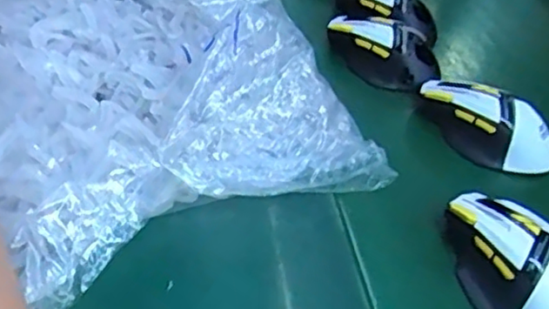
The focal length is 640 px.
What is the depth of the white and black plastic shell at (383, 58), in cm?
59.6
